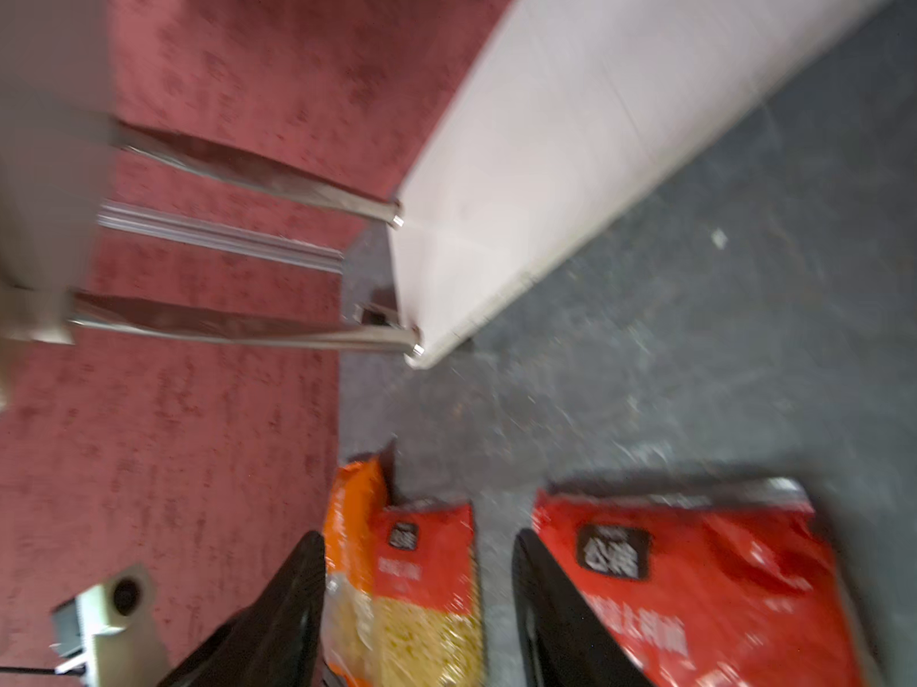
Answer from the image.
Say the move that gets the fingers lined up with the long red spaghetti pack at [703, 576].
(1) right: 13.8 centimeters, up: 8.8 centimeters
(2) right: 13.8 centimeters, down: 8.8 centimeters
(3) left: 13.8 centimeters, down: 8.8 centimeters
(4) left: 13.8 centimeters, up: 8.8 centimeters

(2)

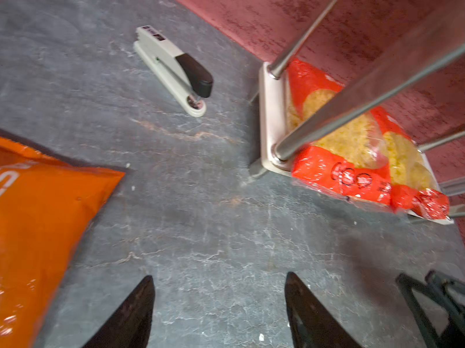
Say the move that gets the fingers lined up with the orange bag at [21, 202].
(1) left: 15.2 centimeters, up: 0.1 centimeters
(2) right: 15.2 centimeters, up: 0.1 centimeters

(1)

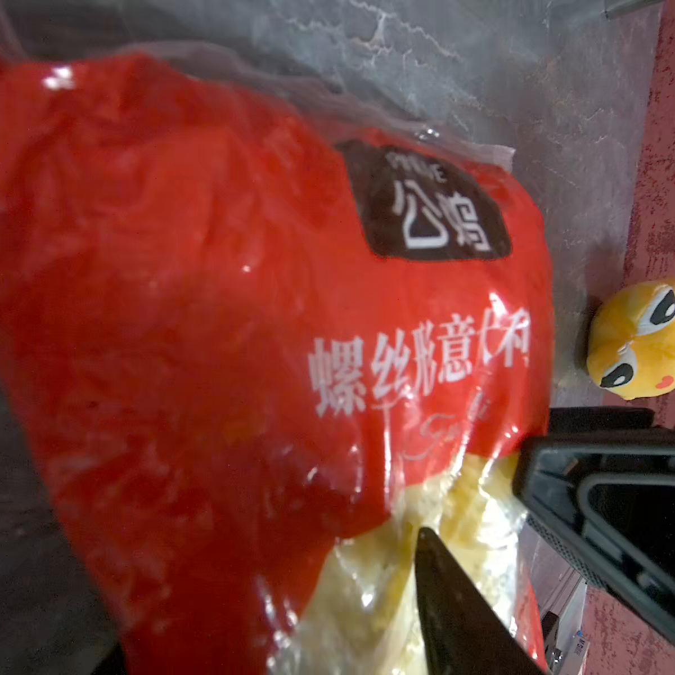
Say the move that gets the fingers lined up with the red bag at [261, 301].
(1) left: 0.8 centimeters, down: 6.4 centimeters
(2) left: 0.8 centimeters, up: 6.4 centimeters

(2)

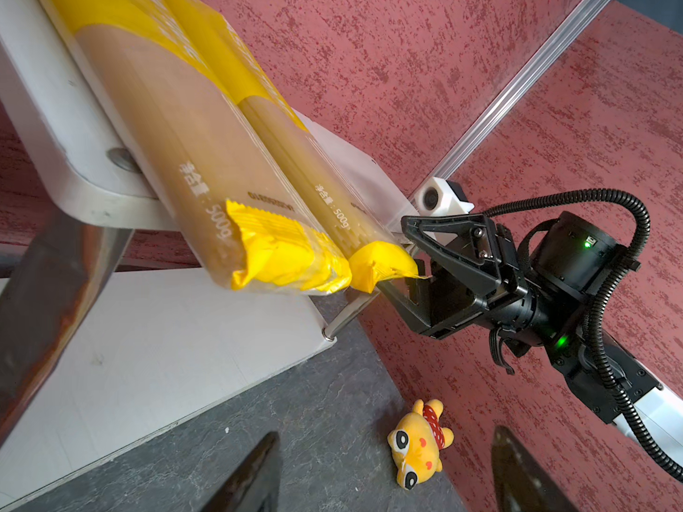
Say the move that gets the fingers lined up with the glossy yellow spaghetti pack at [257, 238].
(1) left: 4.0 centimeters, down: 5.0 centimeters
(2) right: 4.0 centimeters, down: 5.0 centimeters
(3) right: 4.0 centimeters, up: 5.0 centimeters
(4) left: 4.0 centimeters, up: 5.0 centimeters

(4)

